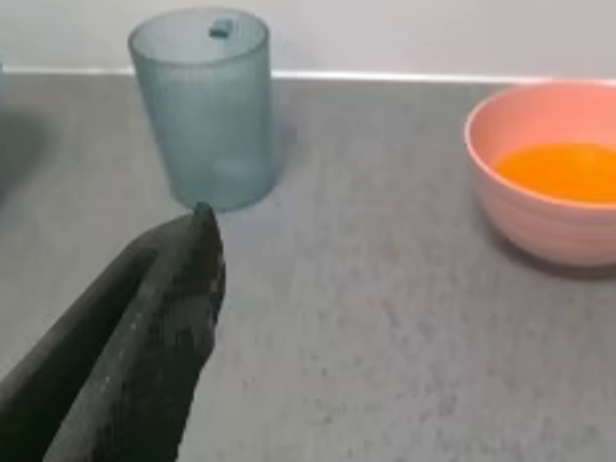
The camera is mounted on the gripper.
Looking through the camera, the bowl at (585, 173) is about 549mm away.
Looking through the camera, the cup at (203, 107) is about 541mm away.
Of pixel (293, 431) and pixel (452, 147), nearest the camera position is pixel (293, 431).
